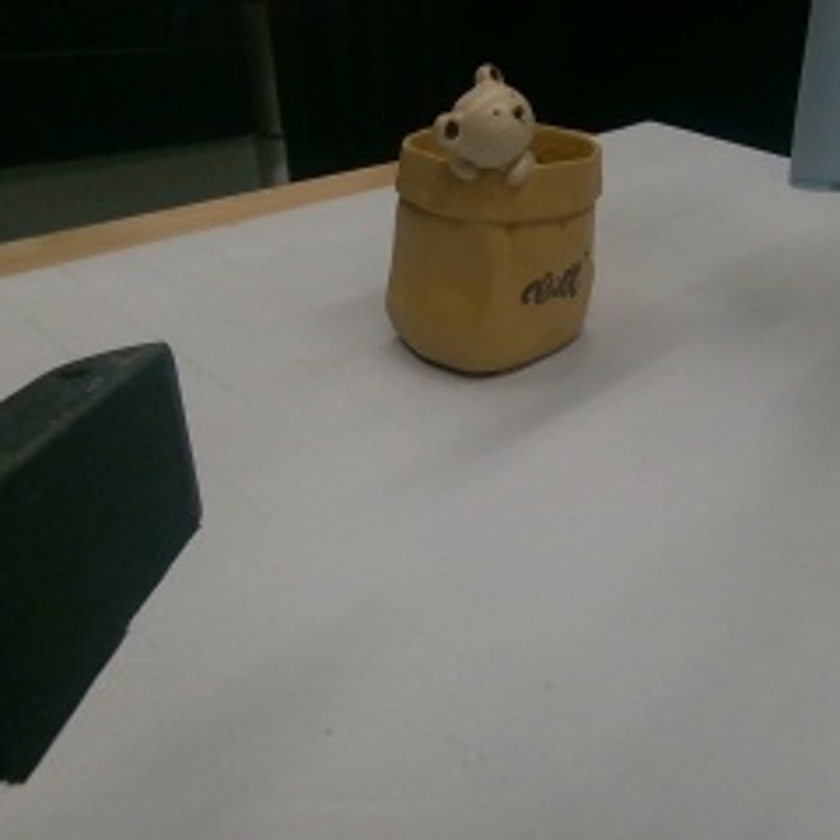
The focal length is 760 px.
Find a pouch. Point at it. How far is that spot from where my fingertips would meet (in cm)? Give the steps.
Where the fingertips would meet: pixel (566, 388), depth ≈ 10.8 cm
Pouch: pixel (491, 246), depth ≈ 26.3 cm
Forward = object depth - fingertip depth = 26.3 - 10.8 = 15.5 cm
Right of the fingertips ≈ -1.9 cm
Down from the fingertips ≈ -5.6 cm
Total distance = sqrt(forward^2 + right^2 + down^2) = sqrt(15.5^2 + (-1.9)^2 + (-5.6)^2) = 16.6 cm
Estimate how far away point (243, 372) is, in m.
0.284
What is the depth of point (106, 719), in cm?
16.1
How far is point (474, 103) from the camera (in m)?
0.238
